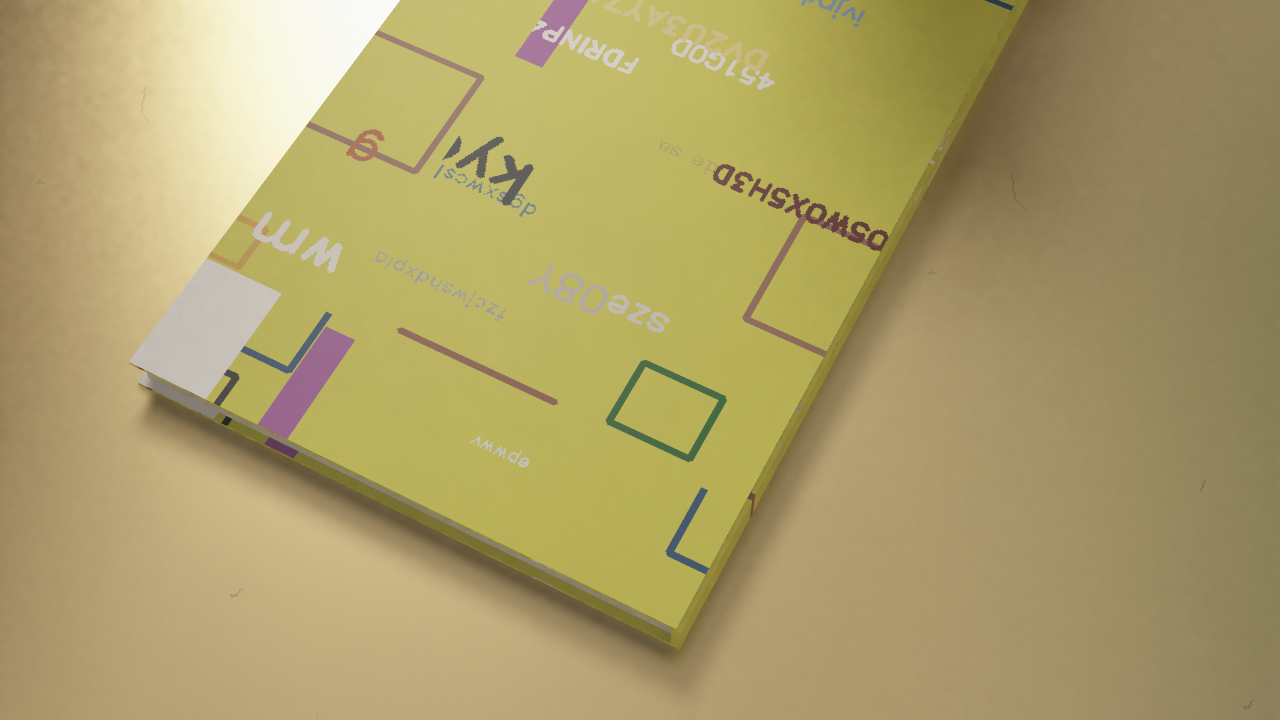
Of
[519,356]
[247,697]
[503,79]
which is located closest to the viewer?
[247,697]

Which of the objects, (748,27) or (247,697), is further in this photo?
(748,27)

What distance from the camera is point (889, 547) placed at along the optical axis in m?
0.401

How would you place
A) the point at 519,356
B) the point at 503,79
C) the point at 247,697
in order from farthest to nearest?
the point at 503,79
the point at 519,356
the point at 247,697

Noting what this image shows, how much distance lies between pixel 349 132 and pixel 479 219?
39 mm

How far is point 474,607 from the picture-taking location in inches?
15.47

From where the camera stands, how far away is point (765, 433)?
40.2cm

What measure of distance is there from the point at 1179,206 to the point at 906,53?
7.3 cm

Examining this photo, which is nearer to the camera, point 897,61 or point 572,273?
point 572,273

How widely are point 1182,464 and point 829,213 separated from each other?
94mm

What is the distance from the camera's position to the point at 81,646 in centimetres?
38.8

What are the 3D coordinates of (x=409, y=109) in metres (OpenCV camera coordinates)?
(-0.053, -0.058, 0.443)

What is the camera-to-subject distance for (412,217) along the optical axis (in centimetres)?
42.8

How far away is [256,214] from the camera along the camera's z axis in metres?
0.428

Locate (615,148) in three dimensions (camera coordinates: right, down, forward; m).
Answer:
(-0.006, -0.048, 0.438)

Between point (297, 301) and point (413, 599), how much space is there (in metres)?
0.072

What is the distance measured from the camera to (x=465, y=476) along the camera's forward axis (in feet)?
1.300

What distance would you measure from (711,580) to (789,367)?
51mm

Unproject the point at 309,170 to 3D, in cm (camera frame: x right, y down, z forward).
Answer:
(-7.5, -4.3, 43.4)

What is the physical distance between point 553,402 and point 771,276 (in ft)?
0.187

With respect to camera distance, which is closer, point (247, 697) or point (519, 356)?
point (247, 697)

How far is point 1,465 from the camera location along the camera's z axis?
0.407m

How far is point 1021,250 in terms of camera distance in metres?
0.438
